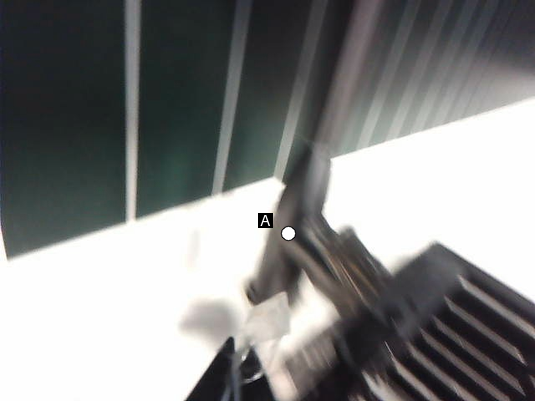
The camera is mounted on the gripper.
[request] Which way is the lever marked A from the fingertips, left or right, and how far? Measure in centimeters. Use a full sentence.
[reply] The left-right offset of the lever marked A with respect to the end effector is 1.8 centimetres right.
